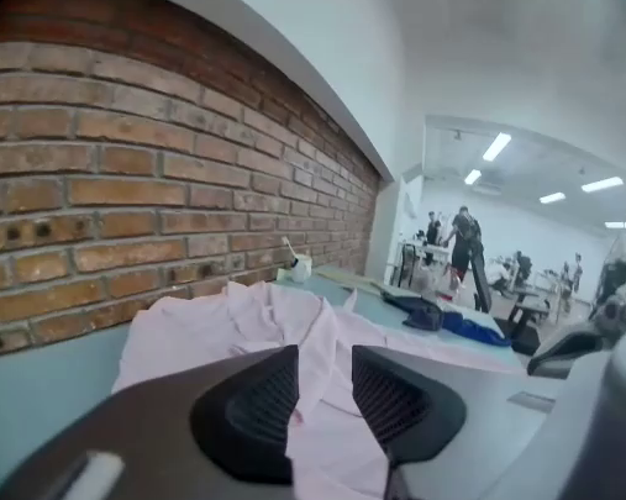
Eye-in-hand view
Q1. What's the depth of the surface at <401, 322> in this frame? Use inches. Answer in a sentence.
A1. The surface at <401, 322> lies at roughly 18.9 inches from the camera.

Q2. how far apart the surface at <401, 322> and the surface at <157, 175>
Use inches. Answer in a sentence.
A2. The straight-line distance between the surface at <401, 322> and the surface at <157, 175> is 27.4 inches.

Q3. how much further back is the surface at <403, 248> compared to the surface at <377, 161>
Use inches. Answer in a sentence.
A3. Depth-wise, the surface at <403, 248> exceeds the surface at <377, 161> by 39.8 inches.

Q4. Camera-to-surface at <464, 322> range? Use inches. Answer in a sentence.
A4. The camera's distance to the surface at <464, 322> comes out to 16.9 inches.

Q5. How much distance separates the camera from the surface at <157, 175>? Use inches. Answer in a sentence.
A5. The surface at <157, 175> appears at a camera distance of 12.0 inches.

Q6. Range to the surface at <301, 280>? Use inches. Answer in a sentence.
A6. Seen from the camera, the surface at <301, 280> lies at a depth of 26.4 inches.

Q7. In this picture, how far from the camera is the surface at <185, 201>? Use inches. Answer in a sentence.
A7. The surface at <185, 201> sits 14.6 inches from the camera.

